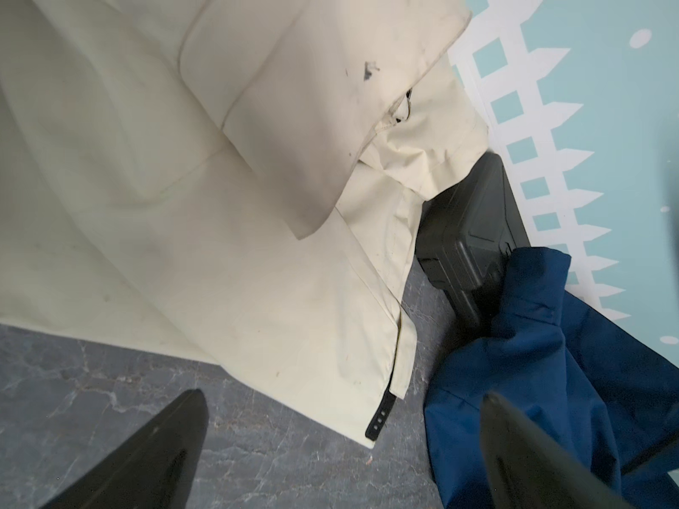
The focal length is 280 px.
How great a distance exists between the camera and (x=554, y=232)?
17.23 inches

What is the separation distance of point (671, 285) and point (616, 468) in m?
0.27

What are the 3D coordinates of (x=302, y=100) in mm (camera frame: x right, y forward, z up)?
(-15, 111, 57)

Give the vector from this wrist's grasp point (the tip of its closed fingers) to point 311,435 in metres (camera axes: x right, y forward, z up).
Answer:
(-0.022, 0.127, -0.083)

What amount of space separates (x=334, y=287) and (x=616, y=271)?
0.48m

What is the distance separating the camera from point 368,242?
0.888 feet

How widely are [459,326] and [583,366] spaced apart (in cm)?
20.2

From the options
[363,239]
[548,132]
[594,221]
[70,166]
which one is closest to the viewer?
[70,166]

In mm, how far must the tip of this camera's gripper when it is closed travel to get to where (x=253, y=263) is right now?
99

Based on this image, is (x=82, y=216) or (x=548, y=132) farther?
(x=548, y=132)

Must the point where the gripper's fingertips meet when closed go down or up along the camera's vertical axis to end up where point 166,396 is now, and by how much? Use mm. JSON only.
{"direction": "down", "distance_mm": 27}

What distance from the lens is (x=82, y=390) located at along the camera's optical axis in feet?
0.46

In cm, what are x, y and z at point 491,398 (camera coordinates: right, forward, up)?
(5.0, 9.4, -4.4)

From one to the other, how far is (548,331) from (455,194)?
0.16 metres

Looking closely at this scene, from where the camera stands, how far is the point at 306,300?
0.649ft

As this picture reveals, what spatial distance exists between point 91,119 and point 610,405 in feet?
1.92

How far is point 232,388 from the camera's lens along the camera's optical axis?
188 millimetres

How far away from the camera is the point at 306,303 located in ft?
0.65

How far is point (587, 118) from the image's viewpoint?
1.061 feet

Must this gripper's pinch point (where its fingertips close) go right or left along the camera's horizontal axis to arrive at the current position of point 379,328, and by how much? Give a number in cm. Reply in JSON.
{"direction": "right", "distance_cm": 3.5}

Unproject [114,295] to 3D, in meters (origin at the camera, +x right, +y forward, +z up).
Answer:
(-0.112, 0.143, -0.019)

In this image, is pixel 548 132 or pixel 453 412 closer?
pixel 453 412

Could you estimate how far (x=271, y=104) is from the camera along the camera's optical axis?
106mm

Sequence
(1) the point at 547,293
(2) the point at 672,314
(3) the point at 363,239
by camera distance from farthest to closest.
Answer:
(2) the point at 672,314, (1) the point at 547,293, (3) the point at 363,239

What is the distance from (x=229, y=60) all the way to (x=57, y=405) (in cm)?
16.3

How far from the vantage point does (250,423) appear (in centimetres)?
19.4

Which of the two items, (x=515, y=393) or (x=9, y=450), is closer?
(x=9, y=450)
